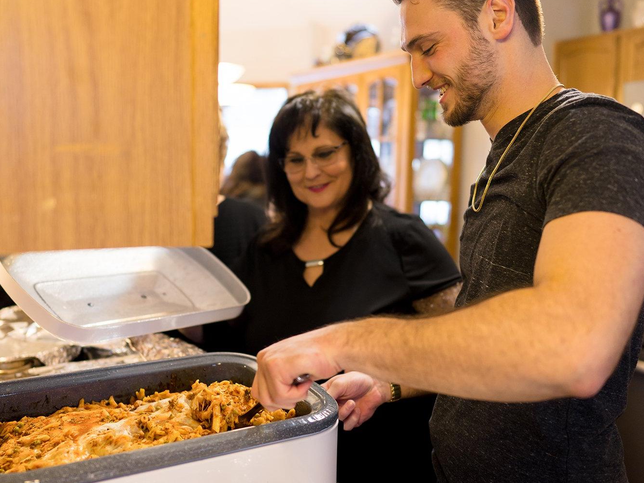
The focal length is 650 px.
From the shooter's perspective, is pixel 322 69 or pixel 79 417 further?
pixel 322 69

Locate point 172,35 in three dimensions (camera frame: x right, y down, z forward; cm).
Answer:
(-16, -22, 69)

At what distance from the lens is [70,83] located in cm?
65

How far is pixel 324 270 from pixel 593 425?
0.91 metres

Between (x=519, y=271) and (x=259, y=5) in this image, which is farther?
(x=259, y=5)

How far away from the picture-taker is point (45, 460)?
0.91 metres

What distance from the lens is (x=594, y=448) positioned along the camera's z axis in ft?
3.54

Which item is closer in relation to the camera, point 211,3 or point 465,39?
point 211,3

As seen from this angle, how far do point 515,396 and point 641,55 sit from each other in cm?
343

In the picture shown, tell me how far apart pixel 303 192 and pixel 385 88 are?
2.76 meters

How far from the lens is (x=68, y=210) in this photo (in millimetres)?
658

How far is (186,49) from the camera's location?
703mm

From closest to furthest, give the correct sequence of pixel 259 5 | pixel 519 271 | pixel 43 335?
pixel 519 271 < pixel 43 335 < pixel 259 5

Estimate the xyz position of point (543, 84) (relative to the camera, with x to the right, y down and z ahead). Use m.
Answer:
(0.38, -0.27, 1.14)

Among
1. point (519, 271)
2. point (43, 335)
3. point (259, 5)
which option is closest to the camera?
point (519, 271)

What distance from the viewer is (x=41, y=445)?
1.00 m

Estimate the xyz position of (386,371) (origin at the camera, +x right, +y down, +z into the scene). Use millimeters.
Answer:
(80, 164, 830)

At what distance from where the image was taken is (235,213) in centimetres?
243

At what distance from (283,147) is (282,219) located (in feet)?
0.76

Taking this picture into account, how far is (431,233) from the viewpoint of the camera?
1.87 meters

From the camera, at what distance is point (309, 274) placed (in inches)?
73.8

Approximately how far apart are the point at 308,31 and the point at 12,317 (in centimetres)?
437

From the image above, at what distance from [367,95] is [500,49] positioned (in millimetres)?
3569
